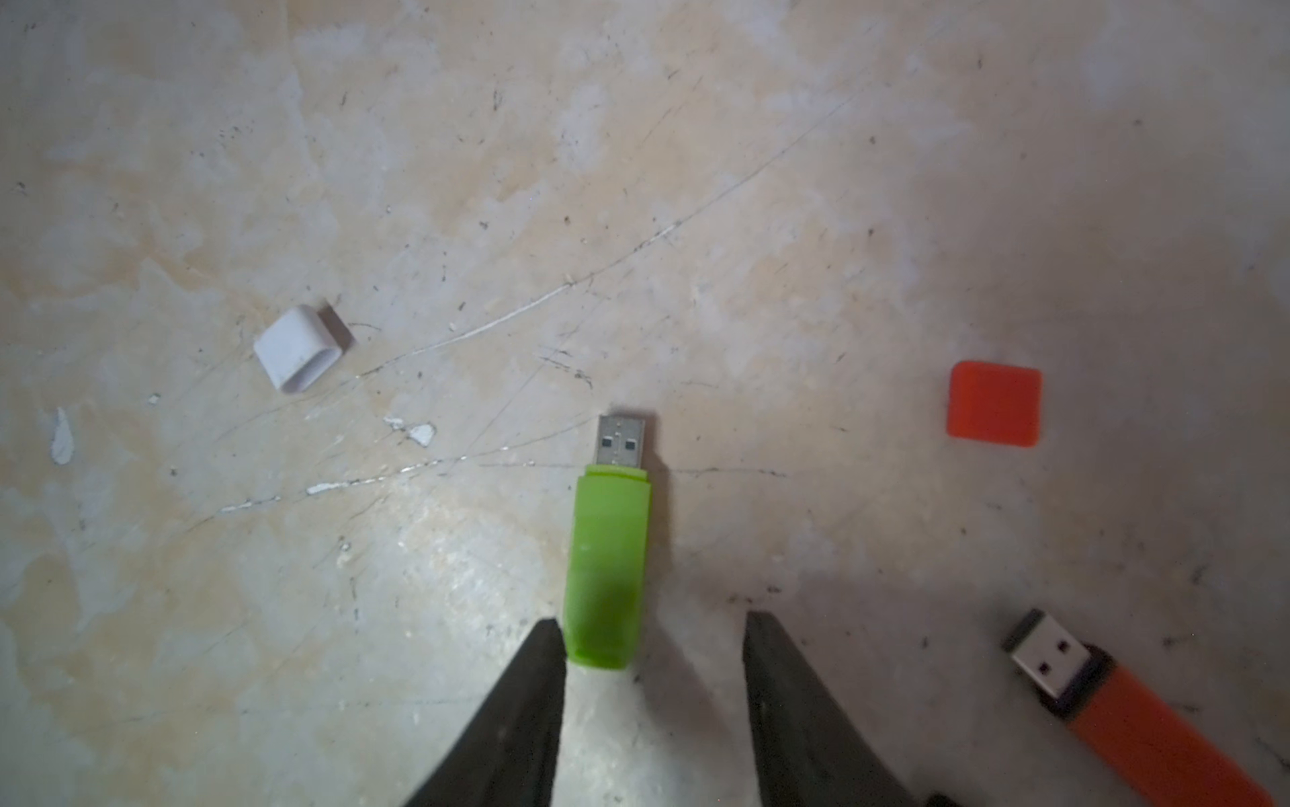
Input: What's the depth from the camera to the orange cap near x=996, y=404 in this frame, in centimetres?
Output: Looking through the camera, the orange cap near x=996, y=404 is about 10.6 cm away.
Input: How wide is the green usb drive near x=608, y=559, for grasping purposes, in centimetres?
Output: The green usb drive near x=608, y=559 is approximately 1.8 cm in width.
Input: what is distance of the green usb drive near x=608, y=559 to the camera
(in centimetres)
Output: Measured from the camera, the green usb drive near x=608, y=559 is 11.1 cm away.
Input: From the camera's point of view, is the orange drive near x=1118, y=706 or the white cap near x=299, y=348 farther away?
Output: Between the white cap near x=299, y=348 and the orange drive near x=1118, y=706, the greater distance from the camera belongs to the white cap.
